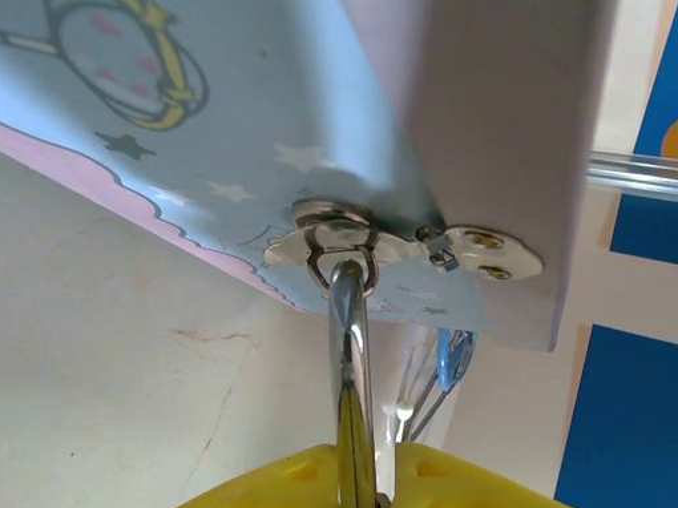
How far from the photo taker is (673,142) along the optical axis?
0.677 metres

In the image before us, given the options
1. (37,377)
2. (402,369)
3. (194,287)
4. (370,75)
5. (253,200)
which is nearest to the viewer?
(370,75)

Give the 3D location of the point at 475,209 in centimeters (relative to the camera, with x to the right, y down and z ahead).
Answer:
(1.8, -0.6, 6.7)

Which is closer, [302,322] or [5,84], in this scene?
[5,84]

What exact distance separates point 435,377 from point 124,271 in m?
0.331

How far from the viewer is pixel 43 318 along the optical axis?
0.103m

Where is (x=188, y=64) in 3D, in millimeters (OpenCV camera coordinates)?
(-16, -20, 55)

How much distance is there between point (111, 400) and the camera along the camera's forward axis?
12.2 centimetres

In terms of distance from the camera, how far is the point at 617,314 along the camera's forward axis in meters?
0.653

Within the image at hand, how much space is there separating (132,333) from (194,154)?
6.9cm

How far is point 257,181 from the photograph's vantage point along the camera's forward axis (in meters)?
0.075

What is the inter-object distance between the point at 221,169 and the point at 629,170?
31.16 inches

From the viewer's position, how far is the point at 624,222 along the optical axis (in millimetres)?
715

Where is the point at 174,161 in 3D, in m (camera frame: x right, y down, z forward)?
(-0.023, -0.013, 0.074)

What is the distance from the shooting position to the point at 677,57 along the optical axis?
578mm

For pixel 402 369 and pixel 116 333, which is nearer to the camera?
pixel 116 333

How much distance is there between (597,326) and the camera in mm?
651

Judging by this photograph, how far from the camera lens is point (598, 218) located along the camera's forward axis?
727mm

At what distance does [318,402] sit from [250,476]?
0.158 m

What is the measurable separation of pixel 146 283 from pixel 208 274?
0.072ft

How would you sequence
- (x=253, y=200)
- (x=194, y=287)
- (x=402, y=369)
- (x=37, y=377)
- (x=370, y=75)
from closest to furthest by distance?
(x=370, y=75), (x=253, y=200), (x=37, y=377), (x=194, y=287), (x=402, y=369)

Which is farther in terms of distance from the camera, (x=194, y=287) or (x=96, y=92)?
(x=194, y=287)
